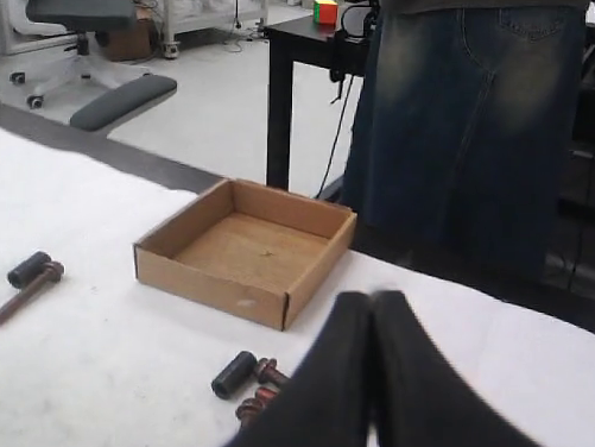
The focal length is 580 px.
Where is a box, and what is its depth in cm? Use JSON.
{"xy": [246, 251], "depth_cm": 58.3}
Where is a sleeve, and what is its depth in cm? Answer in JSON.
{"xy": [234, 372], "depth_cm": 42.4}
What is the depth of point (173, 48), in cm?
362.0
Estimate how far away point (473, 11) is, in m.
0.744
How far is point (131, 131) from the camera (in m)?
2.574
